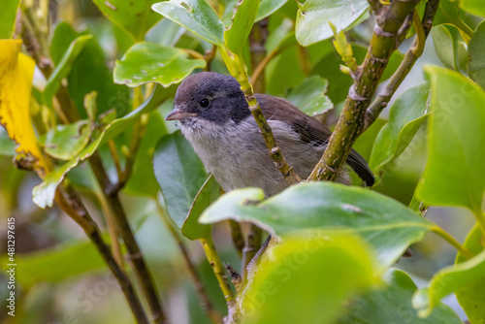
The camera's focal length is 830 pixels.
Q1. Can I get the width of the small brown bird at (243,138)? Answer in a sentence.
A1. The real-world width of the small brown bird at (243,138) is close to 45 mm.

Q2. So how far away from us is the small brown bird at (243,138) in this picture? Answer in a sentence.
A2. The range from the camera to the small brown bird at (243,138) is 361 mm.

